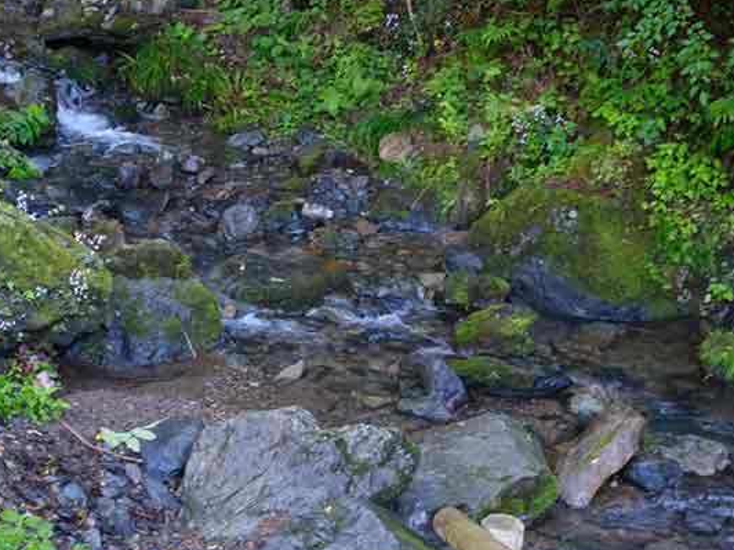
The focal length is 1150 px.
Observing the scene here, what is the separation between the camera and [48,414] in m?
6.05

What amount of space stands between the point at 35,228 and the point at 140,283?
1.38 metres

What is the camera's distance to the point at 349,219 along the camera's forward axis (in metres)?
10.9

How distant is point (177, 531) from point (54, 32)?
29.7 feet

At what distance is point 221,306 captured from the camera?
29.6 ft

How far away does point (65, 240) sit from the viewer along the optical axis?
22.5 ft

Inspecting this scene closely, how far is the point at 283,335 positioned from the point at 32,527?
4.04 metres

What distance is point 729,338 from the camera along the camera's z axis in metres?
8.89

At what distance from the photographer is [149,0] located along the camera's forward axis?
45.4 ft

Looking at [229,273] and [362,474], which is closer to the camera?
[362,474]

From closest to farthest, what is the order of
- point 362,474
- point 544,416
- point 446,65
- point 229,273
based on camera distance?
point 362,474
point 544,416
point 229,273
point 446,65

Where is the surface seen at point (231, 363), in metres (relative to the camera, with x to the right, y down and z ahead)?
(-0.96, 0.63, 8.07)

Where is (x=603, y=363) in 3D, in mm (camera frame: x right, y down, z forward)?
(1768, 676, 8905)

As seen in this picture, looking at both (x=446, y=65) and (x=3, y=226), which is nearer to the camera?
(x=3, y=226)

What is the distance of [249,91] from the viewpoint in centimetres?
1284

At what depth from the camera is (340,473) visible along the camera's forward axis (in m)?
6.14

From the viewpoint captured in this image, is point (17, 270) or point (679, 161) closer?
point (17, 270)

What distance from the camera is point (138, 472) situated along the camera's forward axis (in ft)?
19.7

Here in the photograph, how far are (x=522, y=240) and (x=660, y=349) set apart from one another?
1581 millimetres

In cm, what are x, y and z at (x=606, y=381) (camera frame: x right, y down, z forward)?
(173, 79, 861)

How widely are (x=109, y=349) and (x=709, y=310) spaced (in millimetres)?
4973

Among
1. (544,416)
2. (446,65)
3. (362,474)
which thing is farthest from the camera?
(446,65)

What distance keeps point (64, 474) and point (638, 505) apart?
3.47 meters
